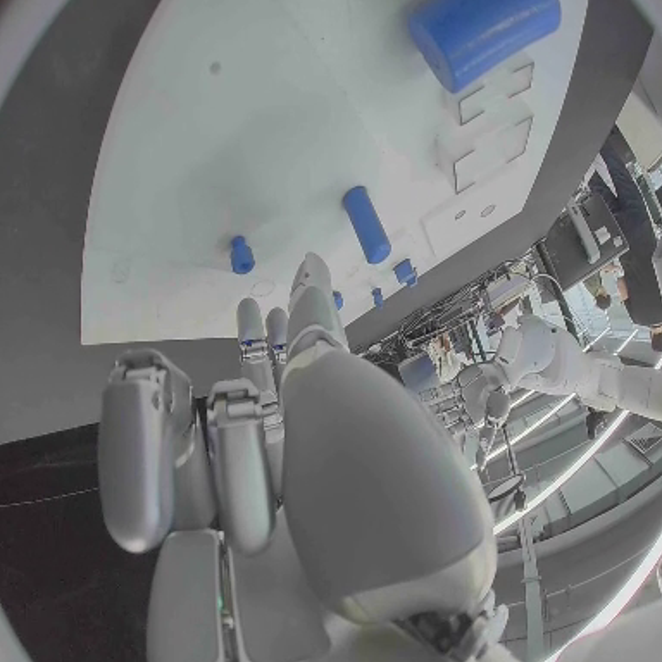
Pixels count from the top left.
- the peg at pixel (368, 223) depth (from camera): 131 millimeters.
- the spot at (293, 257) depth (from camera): 193 millimeters.
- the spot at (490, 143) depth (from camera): 120 millimeters.
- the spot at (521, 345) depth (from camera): 318 millimeters.
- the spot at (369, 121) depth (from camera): 108 millimeters.
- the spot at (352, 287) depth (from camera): 301 millimeters.
